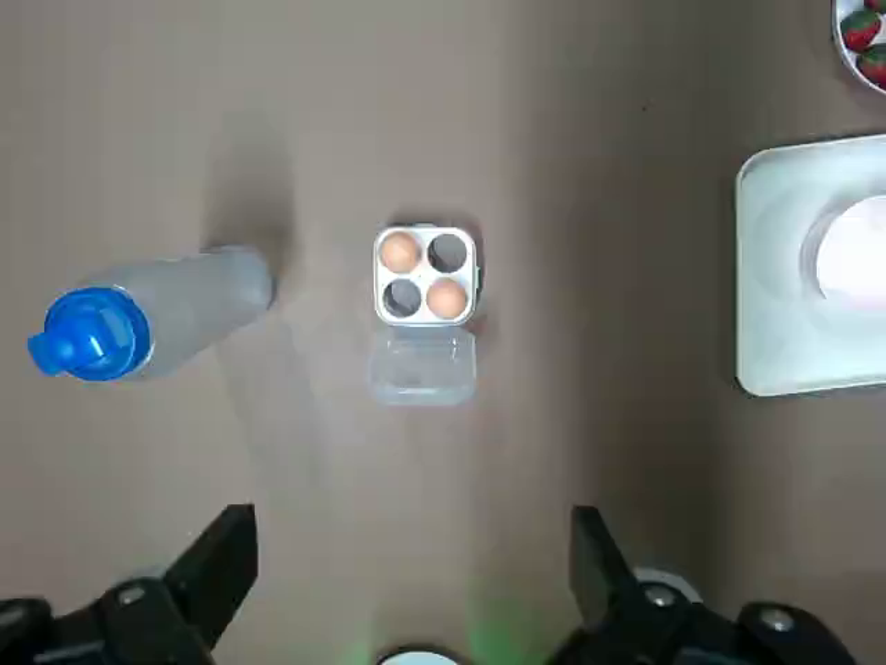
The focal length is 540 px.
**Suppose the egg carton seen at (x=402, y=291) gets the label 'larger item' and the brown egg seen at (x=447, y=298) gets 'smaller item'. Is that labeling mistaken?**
no

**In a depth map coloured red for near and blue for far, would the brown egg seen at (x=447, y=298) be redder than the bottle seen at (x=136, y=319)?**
no

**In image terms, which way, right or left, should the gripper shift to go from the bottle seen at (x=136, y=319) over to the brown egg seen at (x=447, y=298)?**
right

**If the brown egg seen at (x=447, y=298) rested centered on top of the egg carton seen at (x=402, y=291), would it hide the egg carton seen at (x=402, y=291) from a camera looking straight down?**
no

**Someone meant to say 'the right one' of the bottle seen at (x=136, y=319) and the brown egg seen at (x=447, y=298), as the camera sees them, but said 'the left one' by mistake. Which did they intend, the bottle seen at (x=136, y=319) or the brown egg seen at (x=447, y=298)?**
the brown egg

